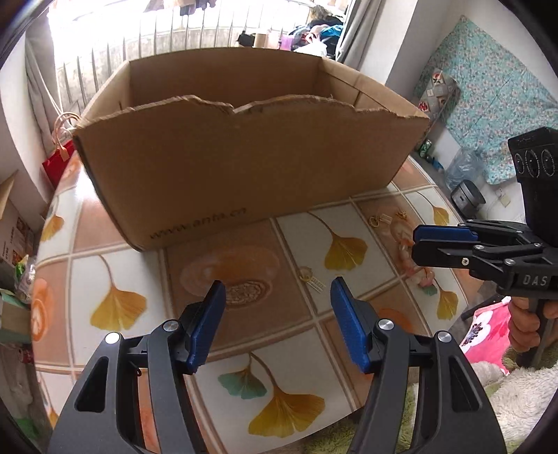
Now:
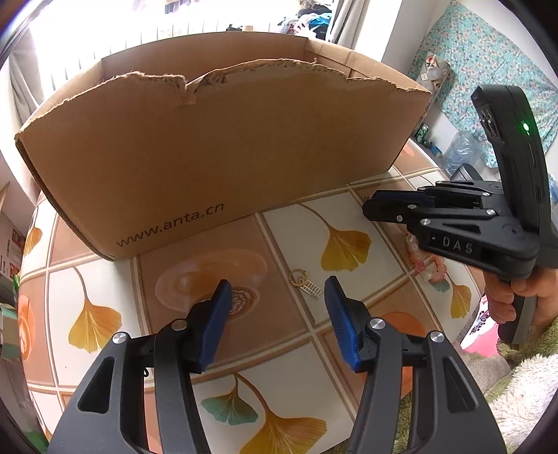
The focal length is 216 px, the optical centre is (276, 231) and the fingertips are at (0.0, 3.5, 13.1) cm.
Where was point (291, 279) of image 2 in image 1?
[299, 275]
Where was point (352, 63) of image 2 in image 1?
[360, 85]
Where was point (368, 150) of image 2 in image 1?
[369, 168]
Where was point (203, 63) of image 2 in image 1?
[227, 74]
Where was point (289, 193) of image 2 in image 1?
[300, 203]
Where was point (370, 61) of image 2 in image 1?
[377, 85]
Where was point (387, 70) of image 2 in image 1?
[391, 95]
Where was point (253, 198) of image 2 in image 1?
[271, 205]
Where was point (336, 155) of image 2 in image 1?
[342, 172]
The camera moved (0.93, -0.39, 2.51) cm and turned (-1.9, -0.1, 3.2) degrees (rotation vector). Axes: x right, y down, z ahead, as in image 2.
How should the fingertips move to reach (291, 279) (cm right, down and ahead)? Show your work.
In image 1: (299, 275)
Lens distortion: small
Corrected for the turn = (299, 275) rotated by (1.9, 0.1, -3.2) degrees = (301, 266)
Disparity in y = 266 − 279 = -13 px
Pixels from centre = 266 − 231 = 35 px
Depth = (focal length × move down − pixels from centre × move ahead) ÷ disparity = (216 × (-0.39) − 35 × 2.51) ÷ (-13) = (-84.24 − 87.85) ÷ (-13) = -172.09 ÷ (-13) = 13.2 cm
Right of the camera = (x − centre x) × depth ÷ focal length = (291 − 276) × 13.2 ÷ 216 = 0.9 cm
Down from the camera = (y − centre y) × depth ÷ focal length = (279 − 231) × 13.2 ÷ 216 = 2.9 cm
From the fingertips = (right, down, depth) − fingertips = (0.9, 2.9, 13.2) − (0.0, 3.5, 13.1) = (0.9, -0.6, 0.1) cm
Between the fingers? yes
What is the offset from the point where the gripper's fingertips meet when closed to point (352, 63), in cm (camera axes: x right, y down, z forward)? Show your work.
In image 1: (360, 85)
Lens distortion: too large to triangulate
Depth ≈ 18.5 cm
Right of the camera ≈ 9.0 cm
Down from the camera ≈ -19.7 cm
From the fingertips = (right, down, depth) − fingertips = (9.0, -19.7, 18.5) − (0.0, 3.5, 13.1) = (9.0, -23.2, 5.4) cm
Between the fingers? no
